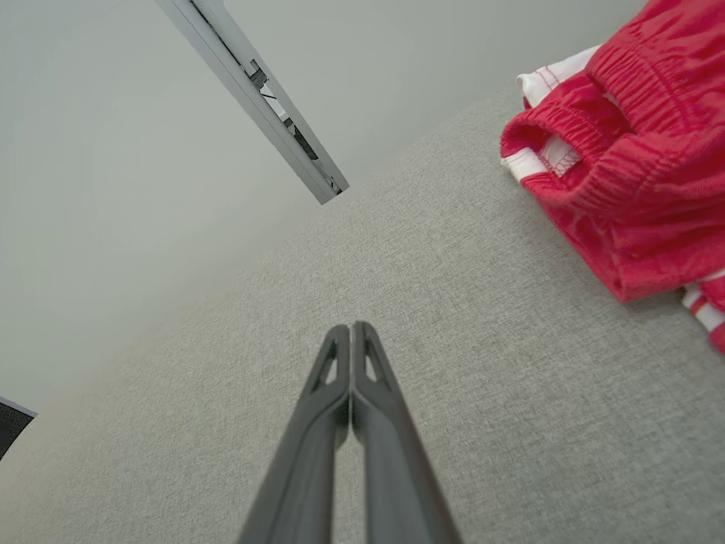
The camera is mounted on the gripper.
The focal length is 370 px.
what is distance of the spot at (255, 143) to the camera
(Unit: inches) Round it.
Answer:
Around 26 inches.
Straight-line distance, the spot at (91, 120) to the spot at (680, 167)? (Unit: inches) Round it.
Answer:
Around 29 inches.
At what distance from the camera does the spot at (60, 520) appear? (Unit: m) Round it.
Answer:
Around 0.27 meters.
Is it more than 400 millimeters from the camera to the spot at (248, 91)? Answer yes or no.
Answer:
Yes.
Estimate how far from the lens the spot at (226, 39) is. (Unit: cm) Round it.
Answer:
Around 57 centimeters.
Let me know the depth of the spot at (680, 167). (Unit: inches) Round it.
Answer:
Around 4 inches.
